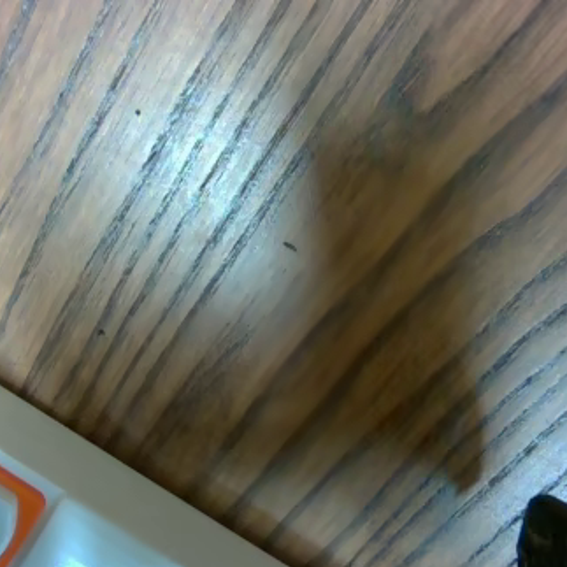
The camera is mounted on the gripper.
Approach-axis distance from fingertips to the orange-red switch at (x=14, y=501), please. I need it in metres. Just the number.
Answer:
0.007
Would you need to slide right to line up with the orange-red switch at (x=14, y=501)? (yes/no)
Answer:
no
